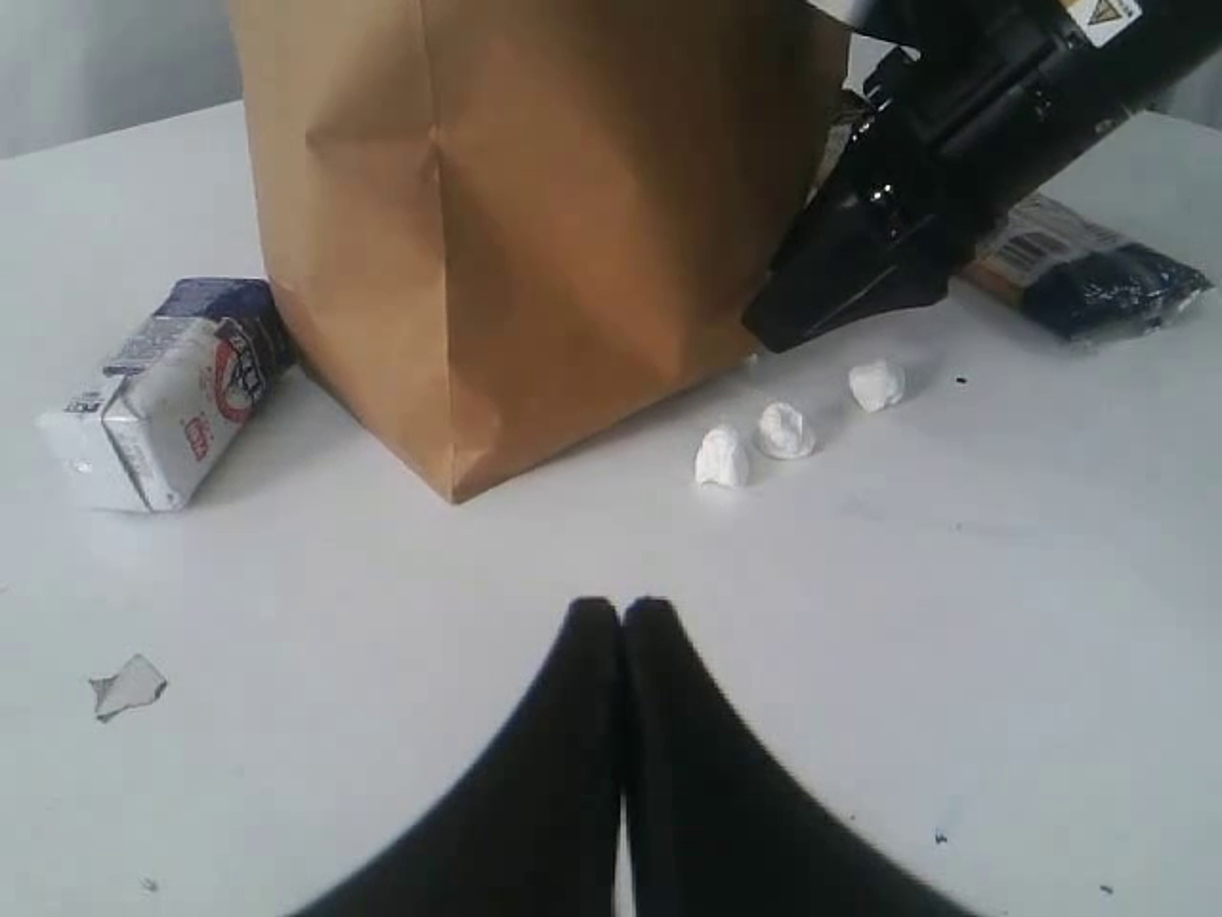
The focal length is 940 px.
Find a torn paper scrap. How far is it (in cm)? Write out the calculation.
Position in the image: (722, 463)
Edge pixels: (722, 426), (722, 486)
Span in the image = 486 - 426 = 60 px
True span ≈ 2.4 cm
Distance from the camera = focal length × true span / span in the image = 940 × 2.4 / 60 = 37.6 cm
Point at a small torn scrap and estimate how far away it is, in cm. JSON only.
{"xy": [138, 686], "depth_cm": 30.3}
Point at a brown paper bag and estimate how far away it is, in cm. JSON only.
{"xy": [527, 201], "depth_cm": 29.8}
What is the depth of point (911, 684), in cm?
30.2
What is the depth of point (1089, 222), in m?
0.523
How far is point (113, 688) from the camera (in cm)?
30.2
